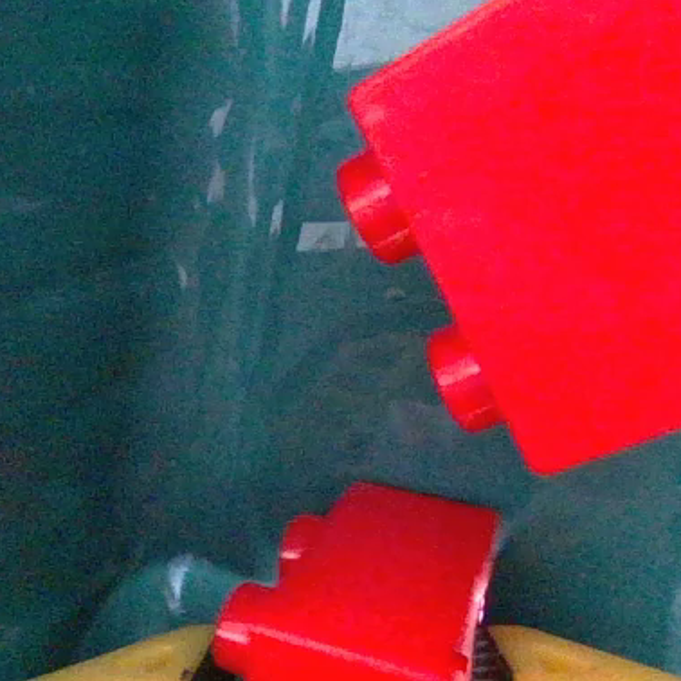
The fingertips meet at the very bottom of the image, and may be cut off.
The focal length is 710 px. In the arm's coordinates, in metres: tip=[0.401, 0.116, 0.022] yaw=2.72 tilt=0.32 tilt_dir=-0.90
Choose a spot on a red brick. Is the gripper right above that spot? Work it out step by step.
Red brick: at (352, 656)
Spot straight below the gripper: (356, 660)
Error right in the image ~ 0.005 m
Error up in the image ~ 0.018 m
Image right, in the arm's axes = (cos(yaw), sin(yaw)) = (cos(2.72), sin(2.72)) = (-0.912, 0.409)
Image up, in the arm's axes = (-sin(yaw), cos(yaw)) = (-0.409, -0.912)
Move = error right * image right + error up * image up = 0.005 * (-0.912, 0.409) + 0.018 * (-0.409, -0.912) = (-0.012, -0.014) m
Goal = tip + move = (0.401, 0.116) + (-0.012, -0.014) = (0.389, 0.102) m
Length of the move = sqrt((-0.012)**2 + (-0.014)**2) = 0.018 m
Lined up (within 0.02 m)? 0.018 < 0.02, so yes
